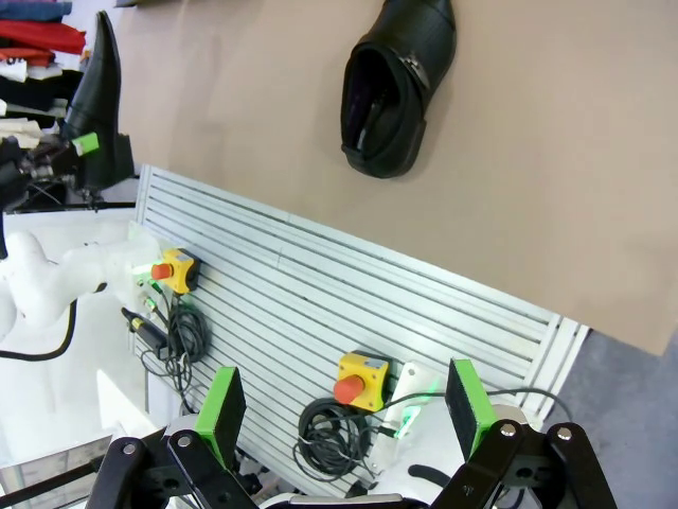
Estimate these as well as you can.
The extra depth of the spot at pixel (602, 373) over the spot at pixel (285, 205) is 55.8 cm.
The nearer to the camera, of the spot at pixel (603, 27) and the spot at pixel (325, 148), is the spot at pixel (603, 27).
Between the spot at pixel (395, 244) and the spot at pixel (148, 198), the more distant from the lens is the spot at pixel (148, 198).
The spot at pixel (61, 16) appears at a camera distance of 119.4 cm.
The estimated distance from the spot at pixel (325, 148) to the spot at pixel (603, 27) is 37.9 cm.
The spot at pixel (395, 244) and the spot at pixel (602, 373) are 113.8 cm apart.
